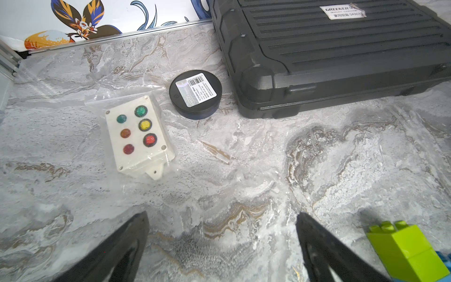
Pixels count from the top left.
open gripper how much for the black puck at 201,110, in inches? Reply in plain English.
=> A grasp on the black puck at 201,110 requires a jaw opening of about 3.1 in.
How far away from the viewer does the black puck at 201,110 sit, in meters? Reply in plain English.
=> The camera is separated from the black puck at 201,110 by 0.231 m.
